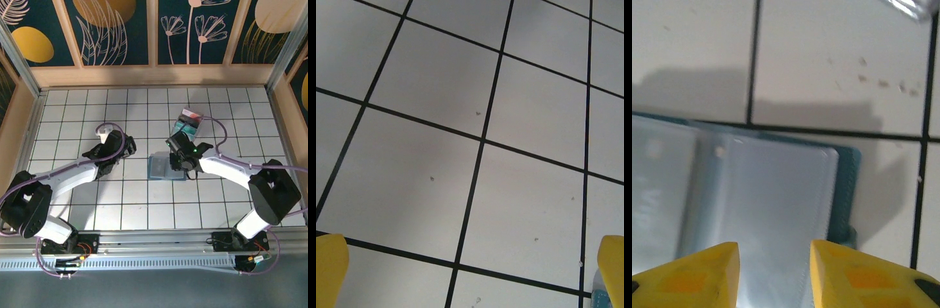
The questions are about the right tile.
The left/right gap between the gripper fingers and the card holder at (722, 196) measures 1.2 inches left.
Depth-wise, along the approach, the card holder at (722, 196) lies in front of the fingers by 2.4 inches.
